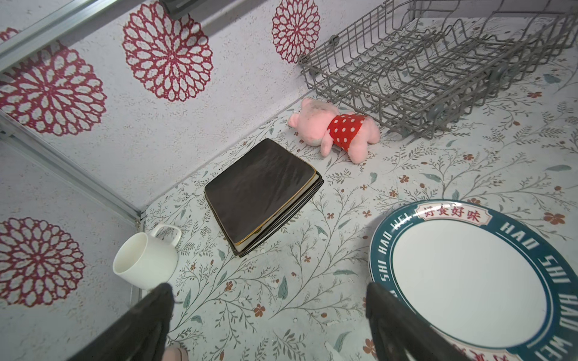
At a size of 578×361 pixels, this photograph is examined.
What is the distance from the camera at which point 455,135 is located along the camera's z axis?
381mm

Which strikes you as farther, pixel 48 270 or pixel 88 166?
pixel 88 166

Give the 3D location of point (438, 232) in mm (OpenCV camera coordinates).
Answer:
(234, 70, 282)

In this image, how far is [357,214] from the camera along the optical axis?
1.186 ft

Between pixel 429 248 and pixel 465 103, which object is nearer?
pixel 429 248

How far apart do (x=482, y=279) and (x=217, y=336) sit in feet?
1.222

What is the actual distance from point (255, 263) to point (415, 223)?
0.273 meters

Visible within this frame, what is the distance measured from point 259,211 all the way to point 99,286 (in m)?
0.409

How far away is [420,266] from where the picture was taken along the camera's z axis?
0.270 meters

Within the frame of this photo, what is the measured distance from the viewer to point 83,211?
529 millimetres

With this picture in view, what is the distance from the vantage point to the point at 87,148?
0.543m

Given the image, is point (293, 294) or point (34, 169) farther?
point (34, 169)

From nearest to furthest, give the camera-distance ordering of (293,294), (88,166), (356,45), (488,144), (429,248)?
(429,248) → (293,294) → (488,144) → (88,166) → (356,45)

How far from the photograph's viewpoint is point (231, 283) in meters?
0.376

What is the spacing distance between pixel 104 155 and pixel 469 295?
79.8cm

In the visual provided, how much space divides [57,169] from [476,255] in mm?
851

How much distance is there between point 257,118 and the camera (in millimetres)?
710

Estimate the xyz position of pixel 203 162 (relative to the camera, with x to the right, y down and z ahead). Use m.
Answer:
(-0.238, -0.054, 0.703)

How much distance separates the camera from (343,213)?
37.2 centimetres

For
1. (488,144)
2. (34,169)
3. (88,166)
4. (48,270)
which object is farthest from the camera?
(88,166)

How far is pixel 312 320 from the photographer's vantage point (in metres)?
0.291

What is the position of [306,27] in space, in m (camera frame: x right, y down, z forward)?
(0.108, -0.442, 0.629)

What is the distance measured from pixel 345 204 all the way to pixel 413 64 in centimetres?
46.0
